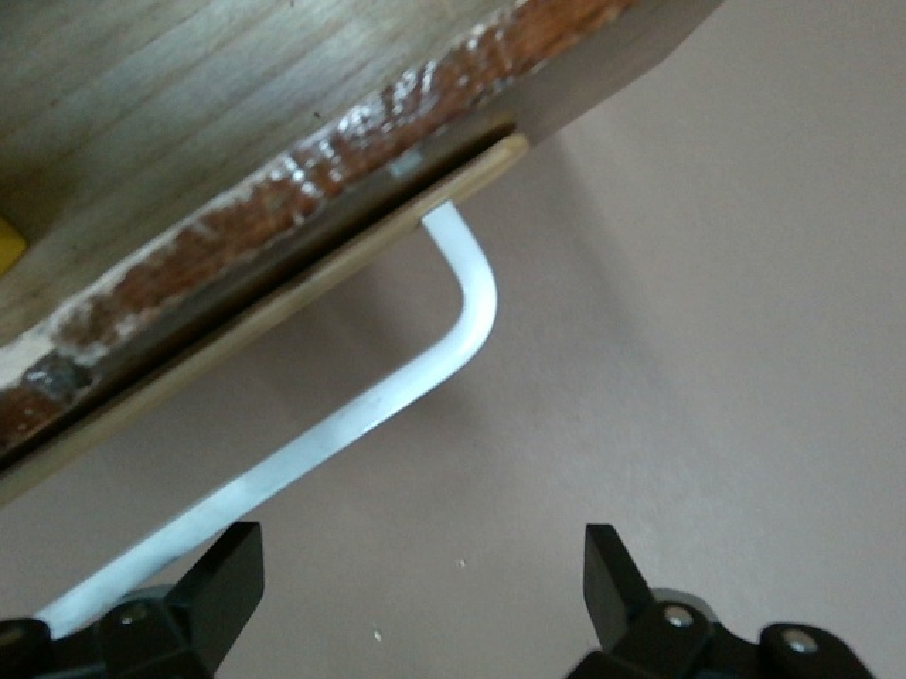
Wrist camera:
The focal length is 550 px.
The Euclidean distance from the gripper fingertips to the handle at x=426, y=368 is 68 millimetres.
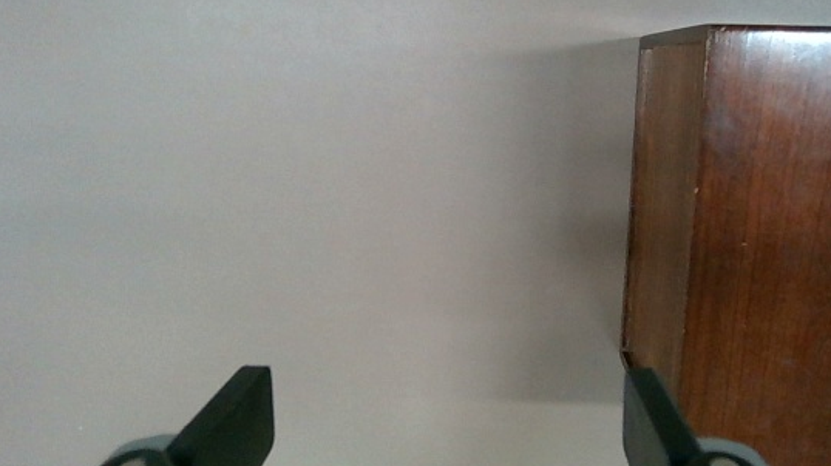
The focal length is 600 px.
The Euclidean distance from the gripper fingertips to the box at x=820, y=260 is 359 millimetres.
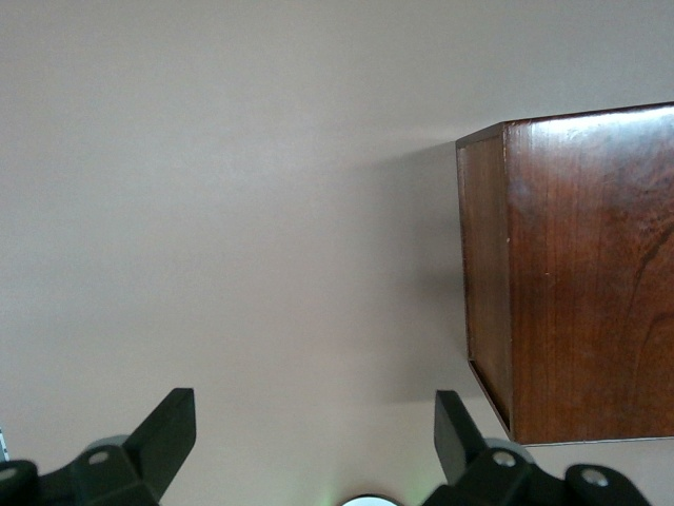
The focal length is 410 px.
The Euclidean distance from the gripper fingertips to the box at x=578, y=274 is 348 millimetres.
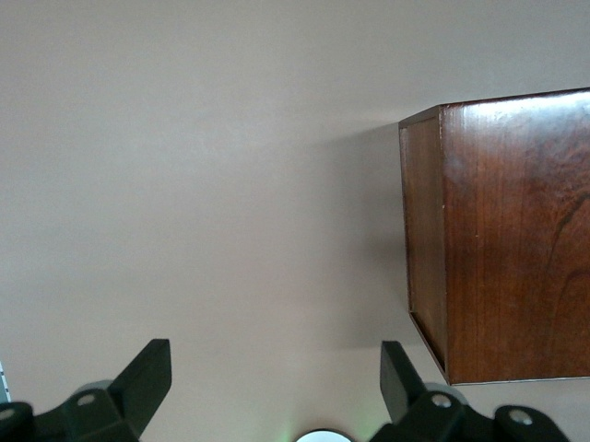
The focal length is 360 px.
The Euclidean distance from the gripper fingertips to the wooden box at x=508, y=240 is 357 millimetres.
